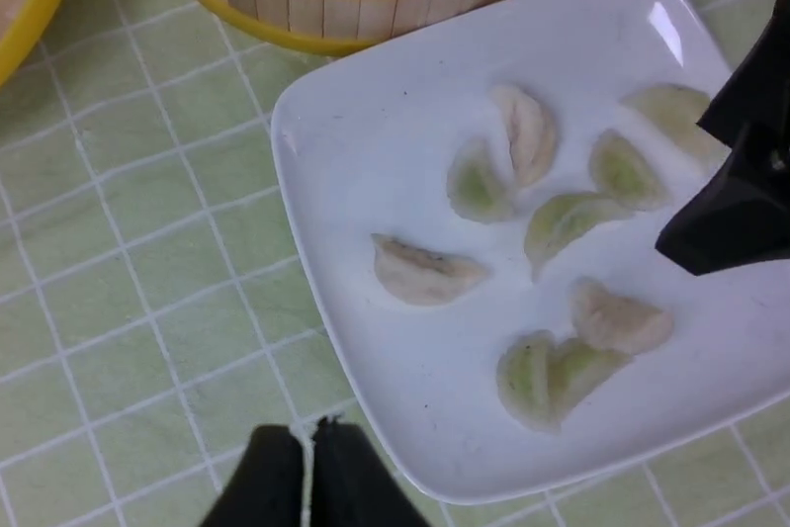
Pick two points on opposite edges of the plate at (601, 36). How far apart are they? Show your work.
Physical size ≈ 23.7 cm
Edge pixels: (468, 14), (645, 455)
Apparent size = √((645 − 468)² + (455 − 14)²) = 475 px
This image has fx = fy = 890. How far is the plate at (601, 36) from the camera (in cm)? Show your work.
Depth = focal length × physical size / apparent size = 890 × 23.7 / 475 = 44.4 cm
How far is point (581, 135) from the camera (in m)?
0.46
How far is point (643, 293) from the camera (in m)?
0.44
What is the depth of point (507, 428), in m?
0.42
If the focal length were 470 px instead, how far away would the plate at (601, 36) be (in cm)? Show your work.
Depth = focal length × physical size / apparent size = 470 × 23.7 / 475 = 23.5 cm
